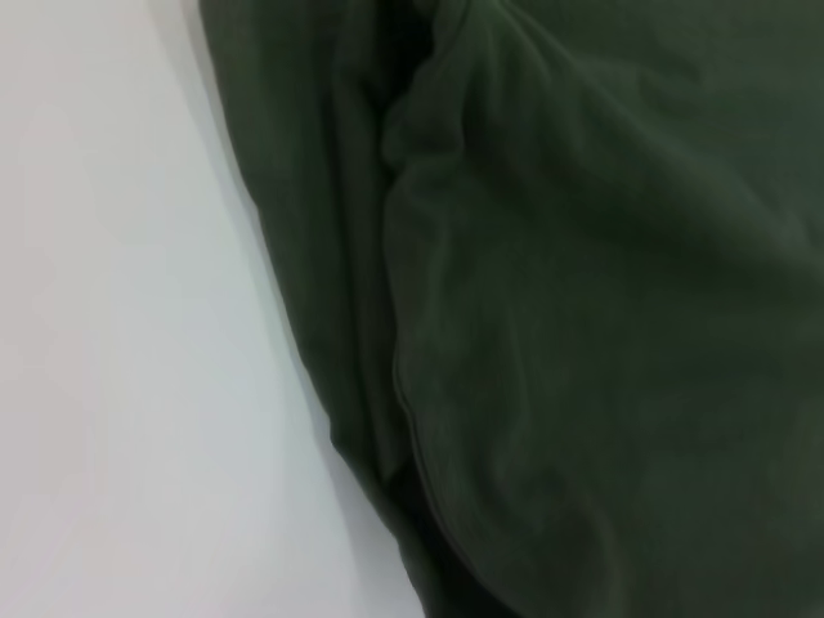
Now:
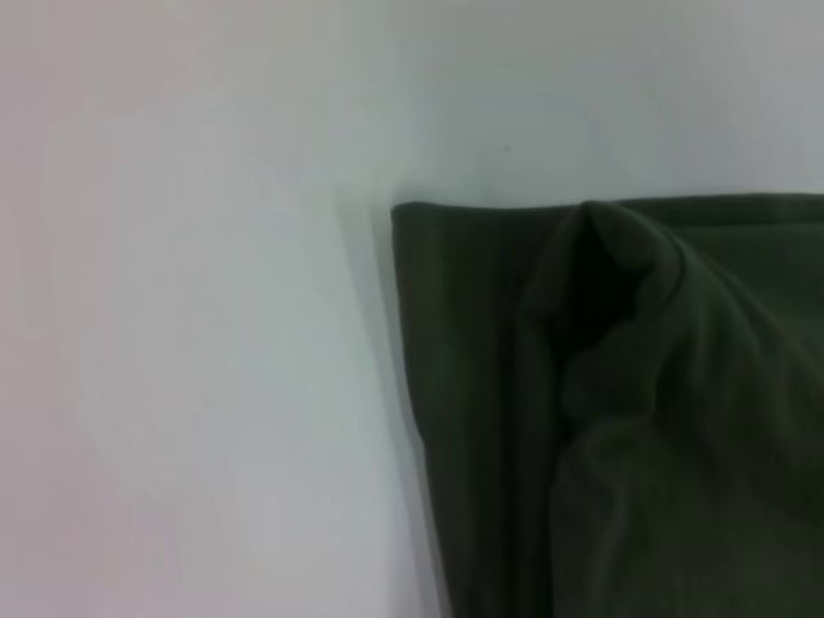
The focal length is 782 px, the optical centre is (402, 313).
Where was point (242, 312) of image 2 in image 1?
[57, 93]
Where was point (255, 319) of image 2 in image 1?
[72, 100]
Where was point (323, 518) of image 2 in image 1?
[170, 281]
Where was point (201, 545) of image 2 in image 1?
[51, 312]
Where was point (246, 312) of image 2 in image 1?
[61, 93]
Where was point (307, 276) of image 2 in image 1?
[120, 54]
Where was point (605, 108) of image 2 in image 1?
out of view
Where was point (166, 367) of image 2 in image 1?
out of view
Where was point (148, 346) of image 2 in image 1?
out of view
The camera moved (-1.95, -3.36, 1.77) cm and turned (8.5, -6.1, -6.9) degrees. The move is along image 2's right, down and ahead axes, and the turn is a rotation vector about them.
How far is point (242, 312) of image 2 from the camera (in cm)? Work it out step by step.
In image 1: (57, 93)
Lens distortion: small
Without the rotation = (57, 93) rotated by (-8.5, 6.1, 6.9) degrees = (181, 188)
Disparity in y = 188 - 312 = -124 px
Pixels from centre = 188 - 313 = -125 px
Depth = (focal length * move down - pixels from centre * move ahead) / disparity = (782 * (-3.36) - (-125) * 1.77) / (-124) = (-2627.52 - (-221.25)) / (-124) = -2406.27 / (-124) = 19.4 cm
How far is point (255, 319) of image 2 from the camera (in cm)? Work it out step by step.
In image 1: (72, 100)
Lens distortion: small
Without the rotation = (72, 100) rotated by (-8.5, 6.1, 6.9) degrees = (194, 195)
Disparity in y = 195 - 319 = -124 px
Pixels from centre = 195 - 313 = -118 px
Depth = (focal length * move down - pixels from centre * move ahead) / disparity = (782 * (-3.36) - (-118) * 1.77) / (-124) = (-2627.52 - (-208.86)) / (-124) = -2418.66 / (-124) = 19.5 cm
